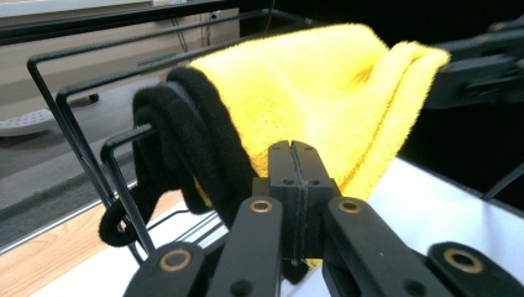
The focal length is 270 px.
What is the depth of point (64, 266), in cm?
33.7
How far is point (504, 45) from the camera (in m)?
0.16
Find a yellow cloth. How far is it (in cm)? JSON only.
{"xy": [316, 88], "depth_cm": 14.7}
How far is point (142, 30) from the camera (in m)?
1.24
